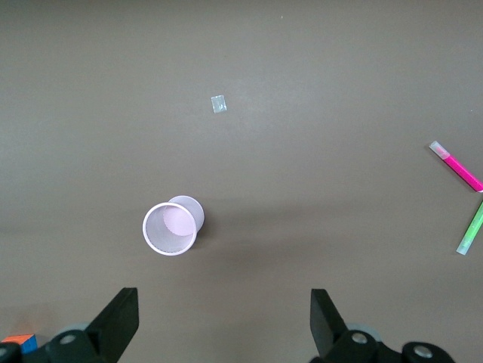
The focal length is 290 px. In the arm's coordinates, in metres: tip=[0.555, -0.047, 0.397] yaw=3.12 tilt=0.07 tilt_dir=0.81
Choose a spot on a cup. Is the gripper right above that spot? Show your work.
Cup: at (173, 222)
Spot straight below the gripper: (249, 187)
Offset right in the image ≈ -0.142 m
Offset up in the image ≈ -0.061 m
Image right, in the arm's axes = (cos(yaw), sin(yaw)) = (cos(3.12), sin(3.12)) = (-1.000, 0.022)
Image up, in the arm's axes = (-sin(yaw), cos(yaw)) = (-0.022, -1.000)
Move = offset right × image right + offset up × image up = -0.142 × (-1.000, 0.022) + (-0.061) × (-0.022, -1.000) = (0.143, 0.058) m
Goal = tip + move = (0.555, -0.047) + (0.143, 0.058) = (0.698, 0.011) m
Length of the move = √(0.143² + 0.058²) = 0.154 m
Lined up (within 0.02 m)? 0.154 ≥ 0.02, so no
